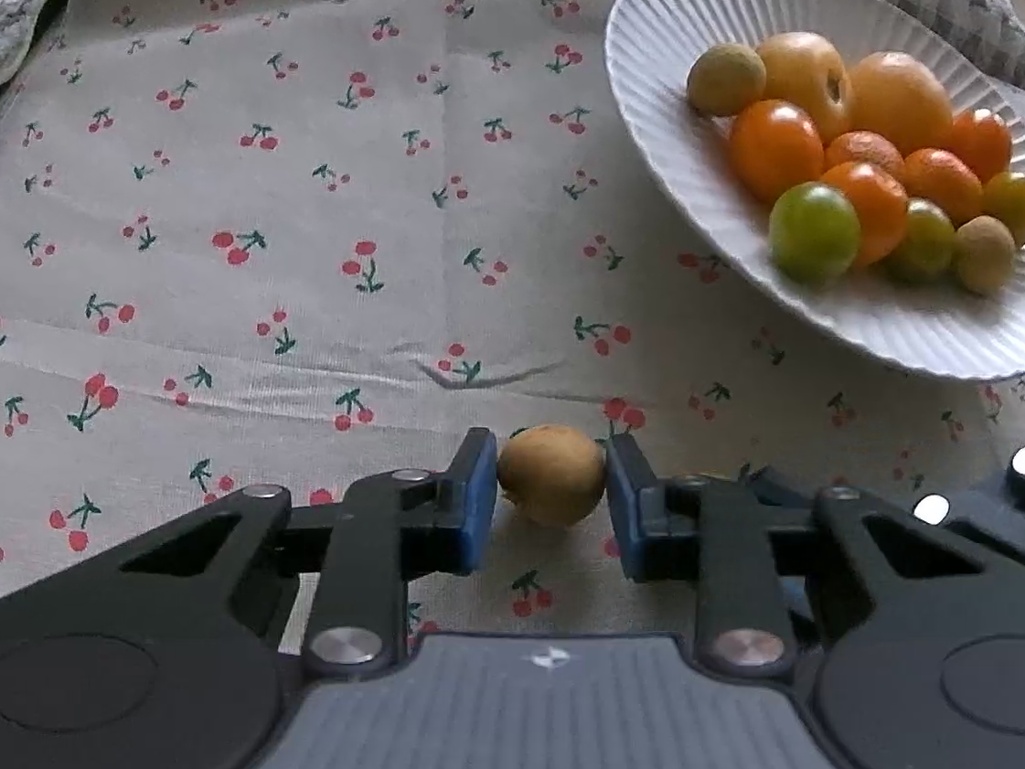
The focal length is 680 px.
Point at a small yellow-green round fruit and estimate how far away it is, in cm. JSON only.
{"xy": [551, 467], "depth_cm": 14.6}
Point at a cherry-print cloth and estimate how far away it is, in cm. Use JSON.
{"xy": [293, 220], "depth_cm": 20.7}
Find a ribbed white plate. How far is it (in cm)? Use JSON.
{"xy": [684, 5], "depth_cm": 25.4}
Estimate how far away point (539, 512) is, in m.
0.15
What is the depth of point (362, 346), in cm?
19.0
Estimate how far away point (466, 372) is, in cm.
19.2
